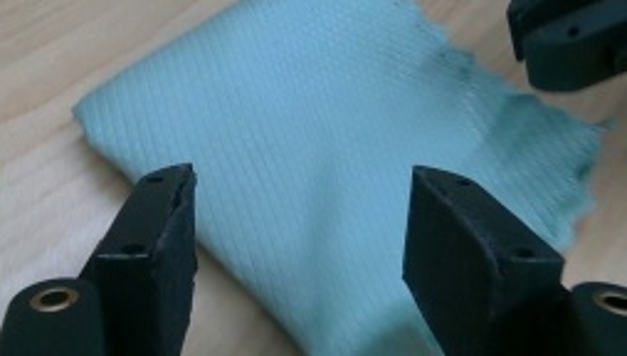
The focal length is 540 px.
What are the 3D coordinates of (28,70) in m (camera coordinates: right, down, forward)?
(-0.090, -0.034, 0.159)

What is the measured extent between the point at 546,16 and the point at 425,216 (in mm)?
96

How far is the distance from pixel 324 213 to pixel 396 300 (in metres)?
0.030

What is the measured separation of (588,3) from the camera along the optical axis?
0.160 meters

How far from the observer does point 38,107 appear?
0.153 metres

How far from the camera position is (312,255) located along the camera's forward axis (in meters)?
0.144

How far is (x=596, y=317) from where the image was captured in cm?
6.7

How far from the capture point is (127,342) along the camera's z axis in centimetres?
6.9

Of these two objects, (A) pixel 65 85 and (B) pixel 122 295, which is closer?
(B) pixel 122 295

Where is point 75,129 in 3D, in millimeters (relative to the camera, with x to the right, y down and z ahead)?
(-71, -14, 153)

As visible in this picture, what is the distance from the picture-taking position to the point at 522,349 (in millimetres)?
75

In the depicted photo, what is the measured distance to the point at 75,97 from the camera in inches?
6.25

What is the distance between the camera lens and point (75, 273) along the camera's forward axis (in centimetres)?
13.1

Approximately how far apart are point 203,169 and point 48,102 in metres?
0.055

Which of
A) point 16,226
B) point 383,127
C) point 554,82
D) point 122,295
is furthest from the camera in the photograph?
point 383,127

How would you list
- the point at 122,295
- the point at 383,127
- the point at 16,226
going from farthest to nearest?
1. the point at 383,127
2. the point at 16,226
3. the point at 122,295

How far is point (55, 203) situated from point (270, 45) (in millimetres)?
82

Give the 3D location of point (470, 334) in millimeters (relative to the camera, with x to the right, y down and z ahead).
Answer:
(22, 23, 80)

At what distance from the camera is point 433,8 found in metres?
0.224

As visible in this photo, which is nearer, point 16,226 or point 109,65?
point 16,226

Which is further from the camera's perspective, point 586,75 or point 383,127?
point 383,127

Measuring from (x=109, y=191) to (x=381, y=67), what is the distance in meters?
0.099

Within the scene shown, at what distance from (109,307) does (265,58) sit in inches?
4.63
